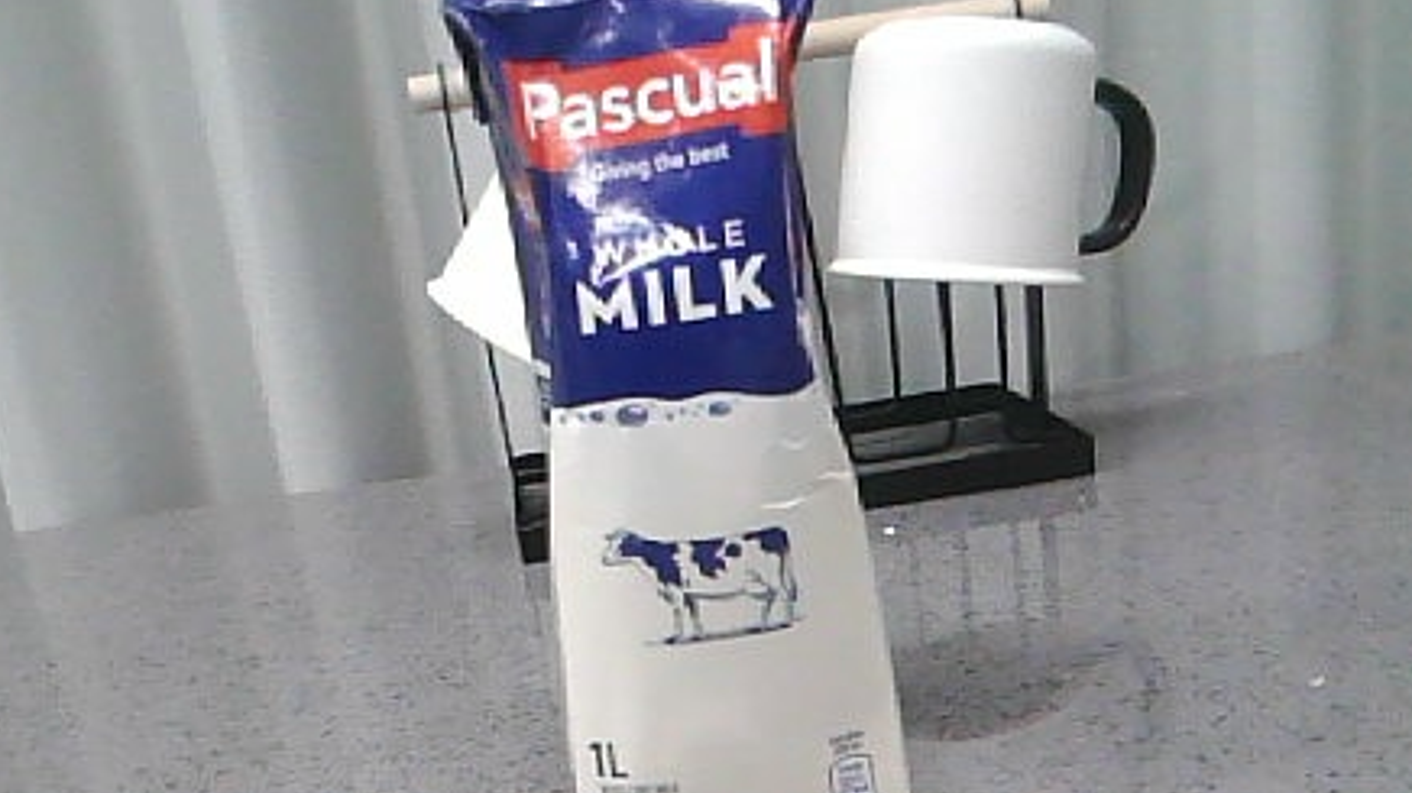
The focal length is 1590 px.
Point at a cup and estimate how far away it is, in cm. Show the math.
Pixel: (966, 105)
Edges: (990, 283), (1004, 21)
Size in pixels = sqrt((1004 - 990)^2 + (283 - 21)^2) = 262 px
True size ≈ 8.5 cm
Distance from the camera = focal length * true size / size in pixels = 1590 * 8.5 / 262 = 51.6 cm
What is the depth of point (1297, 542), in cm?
52.2
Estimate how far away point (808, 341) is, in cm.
31.0
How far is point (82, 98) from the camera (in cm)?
70.9
